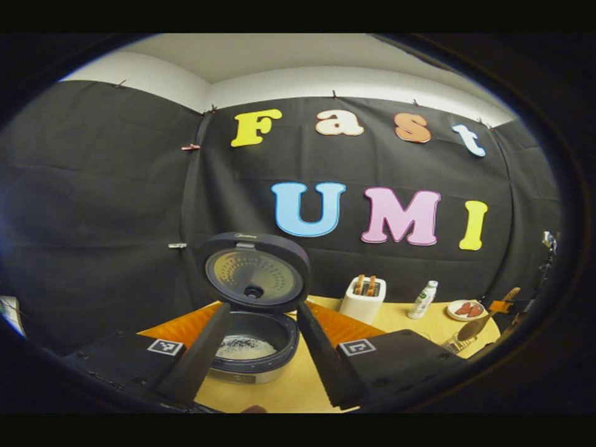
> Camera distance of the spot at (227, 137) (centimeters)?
102.0 cm.
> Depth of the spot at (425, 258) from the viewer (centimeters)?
81.9 cm.
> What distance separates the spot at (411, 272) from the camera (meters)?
0.845 m.
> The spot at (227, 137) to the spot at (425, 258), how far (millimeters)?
1307 mm.
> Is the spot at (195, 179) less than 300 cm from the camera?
Yes.
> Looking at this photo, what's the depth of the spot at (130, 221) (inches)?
28.9 in.
